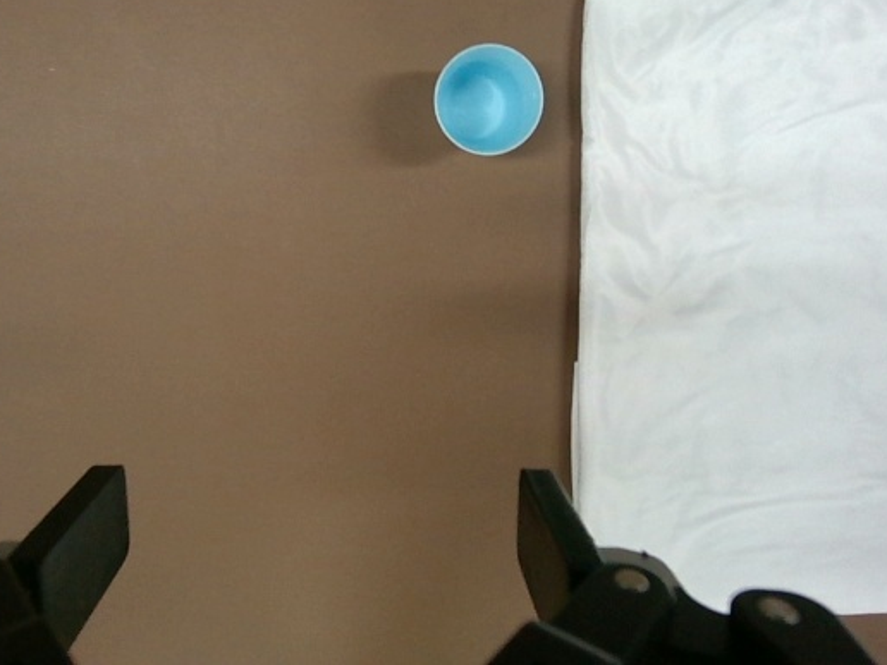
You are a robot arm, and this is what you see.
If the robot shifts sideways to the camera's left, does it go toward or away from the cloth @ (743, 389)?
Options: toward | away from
away from
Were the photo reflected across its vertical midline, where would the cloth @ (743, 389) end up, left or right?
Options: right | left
left
